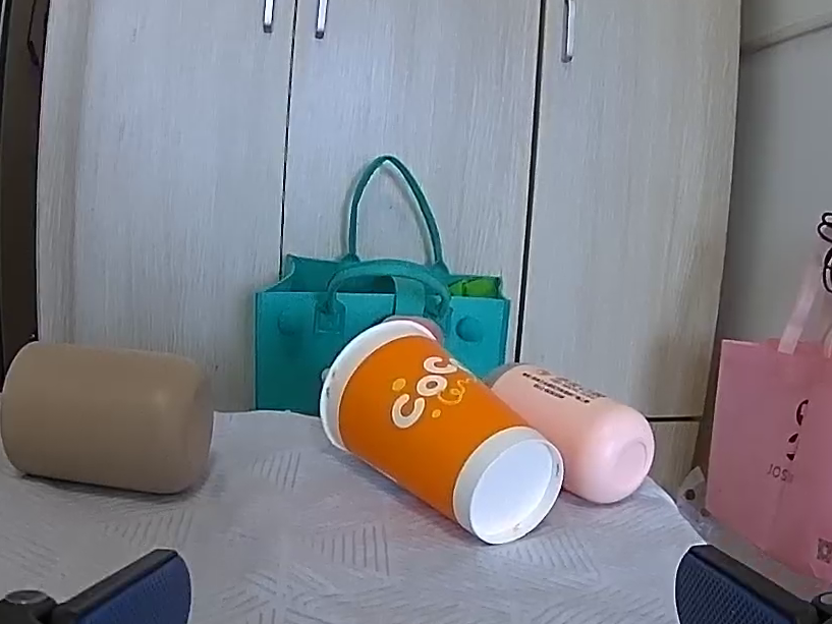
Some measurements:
(1) I'm curious how wide the tall orange paper cup at pixel <395, 402> is. No need to be exact.
Solution: 0.07 meters.
(2) How far away from the viewer does the pink bottle at pixel <604, 444> sit? No need to be exact.
Solution: 0.41 meters.
(3) Which sits further from the lens, the teal felt bag at pixel <321, 301> or the beige tumbler at pixel <84, 415>?
Solution: The teal felt bag.
